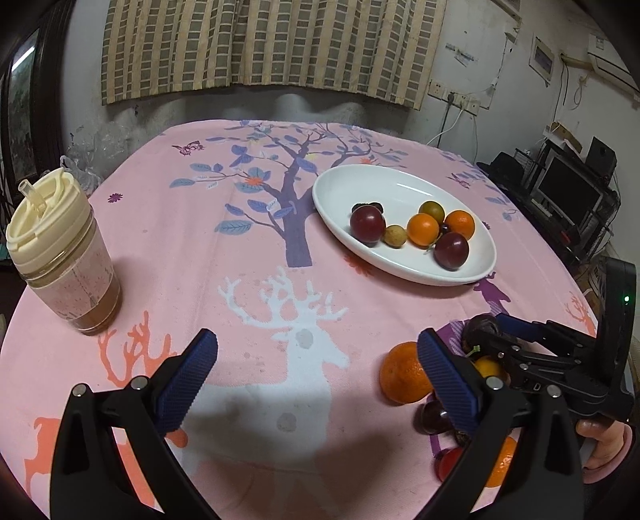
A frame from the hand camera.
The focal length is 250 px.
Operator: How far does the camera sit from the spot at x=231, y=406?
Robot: Its depth is about 135 mm.
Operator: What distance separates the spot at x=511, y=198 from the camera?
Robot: The depth is 930 mm.
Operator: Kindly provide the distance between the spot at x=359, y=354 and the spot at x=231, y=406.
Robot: 102 mm or so.
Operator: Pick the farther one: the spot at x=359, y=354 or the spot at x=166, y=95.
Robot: The spot at x=166, y=95 is farther.
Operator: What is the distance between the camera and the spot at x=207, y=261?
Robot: I'd estimate 219 mm.
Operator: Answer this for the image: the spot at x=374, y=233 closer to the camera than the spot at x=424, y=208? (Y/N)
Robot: Y
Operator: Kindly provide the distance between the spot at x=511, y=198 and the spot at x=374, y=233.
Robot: 1190 mm or so.
